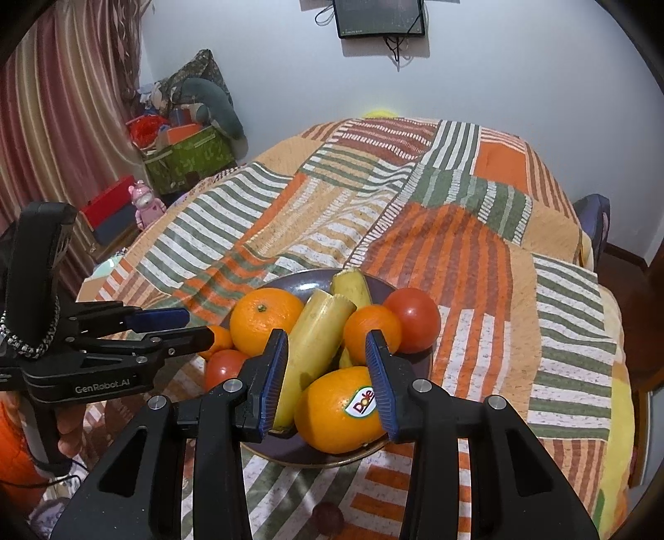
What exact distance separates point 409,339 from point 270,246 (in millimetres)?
234

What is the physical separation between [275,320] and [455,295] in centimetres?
16.8

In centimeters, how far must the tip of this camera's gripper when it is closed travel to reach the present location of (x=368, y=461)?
9.5

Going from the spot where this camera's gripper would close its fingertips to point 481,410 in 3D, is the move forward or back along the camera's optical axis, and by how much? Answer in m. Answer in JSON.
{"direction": "back", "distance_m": 0.067}

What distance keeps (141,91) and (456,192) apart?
212.0 cm

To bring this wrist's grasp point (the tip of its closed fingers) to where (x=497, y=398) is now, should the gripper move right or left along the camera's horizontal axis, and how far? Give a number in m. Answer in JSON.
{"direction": "right", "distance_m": 0.056}

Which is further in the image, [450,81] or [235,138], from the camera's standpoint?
[235,138]

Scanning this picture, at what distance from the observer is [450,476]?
0.040 m

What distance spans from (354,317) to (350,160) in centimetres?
36.8

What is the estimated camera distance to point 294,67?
1008mm

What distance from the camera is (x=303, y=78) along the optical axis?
1.045m

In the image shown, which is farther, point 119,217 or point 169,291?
point 119,217

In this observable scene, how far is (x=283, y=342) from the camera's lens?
4.07 inches

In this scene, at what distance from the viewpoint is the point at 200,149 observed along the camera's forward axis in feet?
4.067

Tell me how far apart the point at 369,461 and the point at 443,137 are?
0.586 metres

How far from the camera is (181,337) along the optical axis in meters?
0.150

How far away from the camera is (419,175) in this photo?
0.397 metres

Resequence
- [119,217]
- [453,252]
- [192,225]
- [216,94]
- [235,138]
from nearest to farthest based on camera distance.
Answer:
[453,252] → [192,225] → [119,217] → [216,94] → [235,138]

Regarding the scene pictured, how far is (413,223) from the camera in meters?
0.304

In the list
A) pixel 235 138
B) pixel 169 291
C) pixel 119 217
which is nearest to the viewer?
pixel 169 291

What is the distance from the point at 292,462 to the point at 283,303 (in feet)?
0.393

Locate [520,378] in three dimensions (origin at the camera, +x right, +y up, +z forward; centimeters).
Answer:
(16.5, -8.7, 15.6)

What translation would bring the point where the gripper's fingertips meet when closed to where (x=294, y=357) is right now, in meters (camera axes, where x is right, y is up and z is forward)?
(-0.020, -0.016, 0.029)

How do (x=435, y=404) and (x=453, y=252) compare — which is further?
(x=453, y=252)

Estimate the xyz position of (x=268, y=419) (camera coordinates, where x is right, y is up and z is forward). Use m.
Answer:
(-0.017, -0.044, 0.069)

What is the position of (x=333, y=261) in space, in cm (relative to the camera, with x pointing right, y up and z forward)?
(1.0, 1.5, 28.7)

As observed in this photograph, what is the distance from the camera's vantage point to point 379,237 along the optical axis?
0.307 metres
